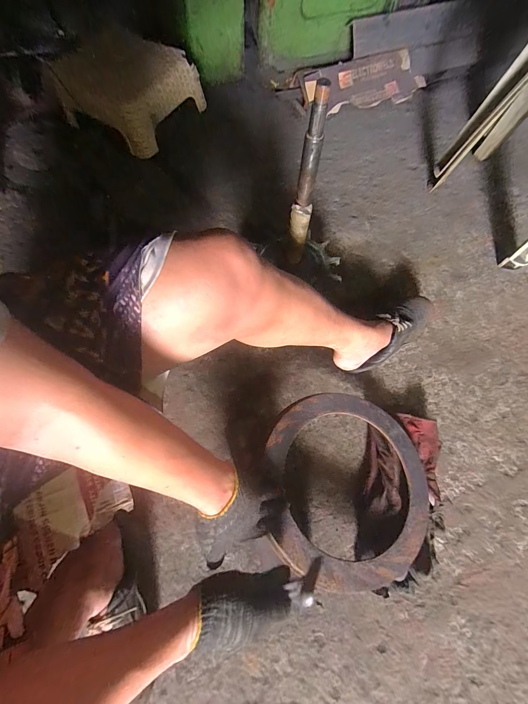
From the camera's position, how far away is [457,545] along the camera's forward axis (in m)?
0.63

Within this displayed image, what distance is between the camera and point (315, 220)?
3.143ft

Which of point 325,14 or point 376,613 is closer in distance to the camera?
point 376,613

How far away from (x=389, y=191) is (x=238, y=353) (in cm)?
76.4

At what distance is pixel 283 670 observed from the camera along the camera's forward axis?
0.55 meters

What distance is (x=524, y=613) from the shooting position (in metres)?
0.60

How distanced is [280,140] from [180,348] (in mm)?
1211

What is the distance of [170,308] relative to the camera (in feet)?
1.07

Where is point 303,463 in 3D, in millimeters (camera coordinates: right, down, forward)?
(87, 248, 677)

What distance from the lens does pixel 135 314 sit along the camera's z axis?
314mm

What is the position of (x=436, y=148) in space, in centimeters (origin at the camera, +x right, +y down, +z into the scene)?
(63.1, -74.6, 111.4)

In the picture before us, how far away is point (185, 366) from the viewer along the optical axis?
74.0 centimetres

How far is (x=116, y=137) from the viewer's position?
905 mm

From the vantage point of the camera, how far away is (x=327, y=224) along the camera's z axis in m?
0.95

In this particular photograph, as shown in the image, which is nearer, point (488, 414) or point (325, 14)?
point (488, 414)

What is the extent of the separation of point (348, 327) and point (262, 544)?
0.47m

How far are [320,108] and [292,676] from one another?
36.75 inches

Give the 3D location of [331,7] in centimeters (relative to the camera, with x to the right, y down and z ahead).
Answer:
(25.0, -127.3, 112.2)

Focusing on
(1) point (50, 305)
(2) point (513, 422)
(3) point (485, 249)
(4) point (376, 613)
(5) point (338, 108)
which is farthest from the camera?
(5) point (338, 108)

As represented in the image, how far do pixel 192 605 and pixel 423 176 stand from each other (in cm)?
130.9

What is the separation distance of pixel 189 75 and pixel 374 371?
1.01m

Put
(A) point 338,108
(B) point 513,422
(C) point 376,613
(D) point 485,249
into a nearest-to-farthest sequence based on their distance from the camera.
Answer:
(C) point 376,613, (B) point 513,422, (D) point 485,249, (A) point 338,108

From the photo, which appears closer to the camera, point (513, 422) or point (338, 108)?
point (513, 422)
